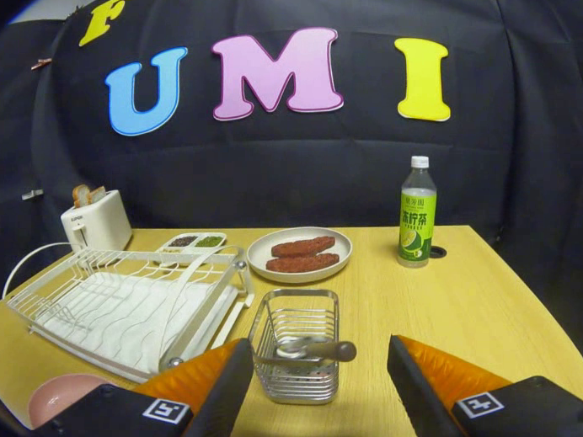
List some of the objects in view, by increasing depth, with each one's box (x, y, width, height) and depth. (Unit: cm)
- green plastic bottle: [398, 156, 38, 112]; 42.9 cm
- red brown sausage: [266, 253, 74, 20]; 49.0 cm
- white toaster: [61, 190, 70, 62]; 51.0 cm
- red brown sausage: [271, 236, 64, 22]; 55.4 cm
- white round plate: [247, 226, 105, 58]; 55.7 cm
- purple letter: [211, 28, 132, 93]; 59.8 cm
- yellow letter: [394, 38, 57, 83]; 64.8 cm

